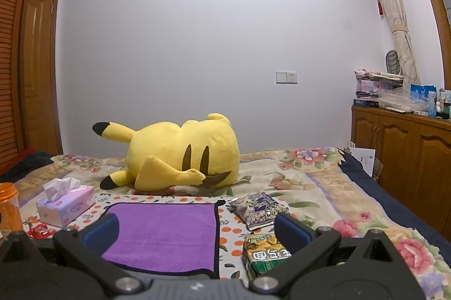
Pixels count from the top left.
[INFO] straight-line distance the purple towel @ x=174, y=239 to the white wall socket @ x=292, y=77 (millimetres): 1632
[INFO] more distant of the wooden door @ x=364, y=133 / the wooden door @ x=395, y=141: wooden door @ x=364, y=133
